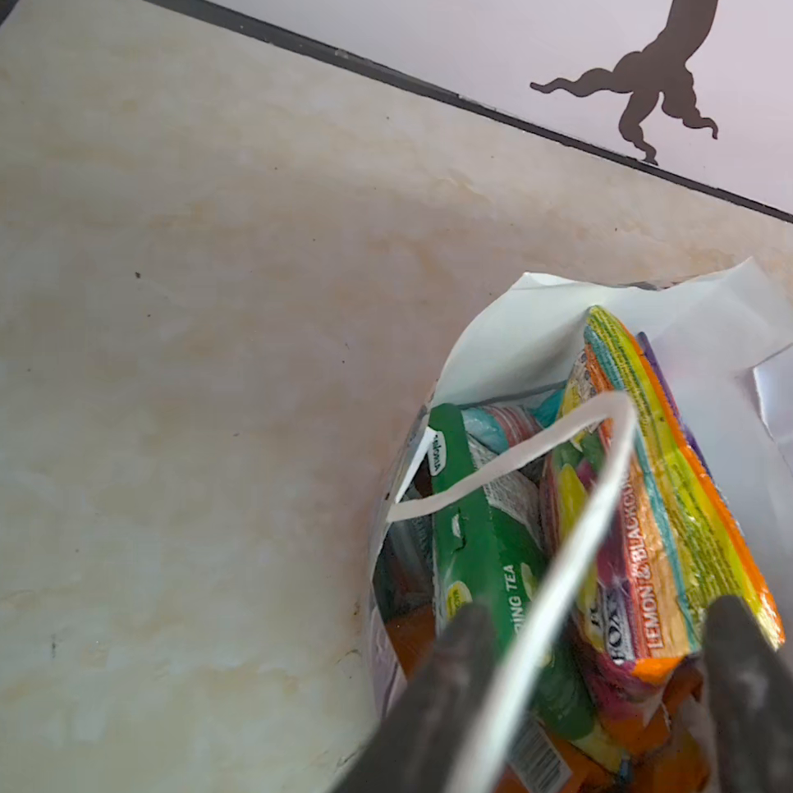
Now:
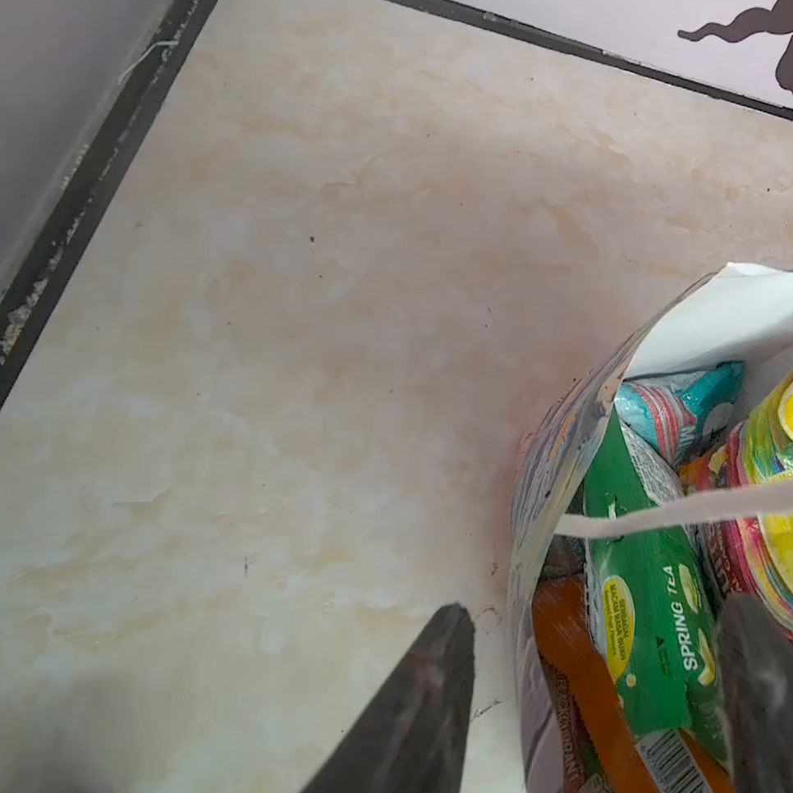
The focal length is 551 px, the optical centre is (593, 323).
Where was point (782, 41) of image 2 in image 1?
[623, 99]
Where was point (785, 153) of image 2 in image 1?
[629, 198]
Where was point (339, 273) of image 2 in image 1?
[172, 311]
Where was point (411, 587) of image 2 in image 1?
[263, 640]
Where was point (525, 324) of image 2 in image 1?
[386, 359]
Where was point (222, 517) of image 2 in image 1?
[19, 594]
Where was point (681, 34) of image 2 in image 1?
[534, 85]
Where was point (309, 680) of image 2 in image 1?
[136, 764]
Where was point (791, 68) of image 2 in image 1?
[632, 123]
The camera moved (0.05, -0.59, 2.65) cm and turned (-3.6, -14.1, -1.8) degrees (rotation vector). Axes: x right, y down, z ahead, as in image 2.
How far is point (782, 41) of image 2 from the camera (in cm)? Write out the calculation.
Same point in image 1: (623, 99)
Lens distortion: small, but non-square pixels can throw off triangulation
Estimated depth ≈ 58.6 cm
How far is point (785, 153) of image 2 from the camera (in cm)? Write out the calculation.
Same point in image 1: (629, 198)
Lens distortion: small, but non-square pixels can throw off triangulation
Estimated depth ≈ 58.4 cm
